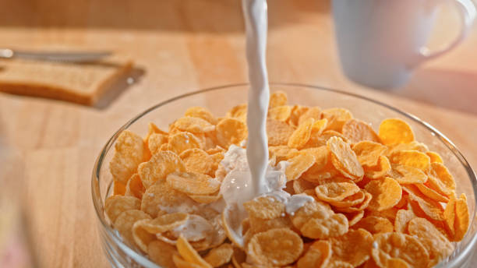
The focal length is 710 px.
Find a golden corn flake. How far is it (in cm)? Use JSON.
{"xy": [165, 200], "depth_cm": 31.1}
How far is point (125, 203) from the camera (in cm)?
31.4
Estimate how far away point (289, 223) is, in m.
0.30
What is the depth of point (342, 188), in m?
0.32
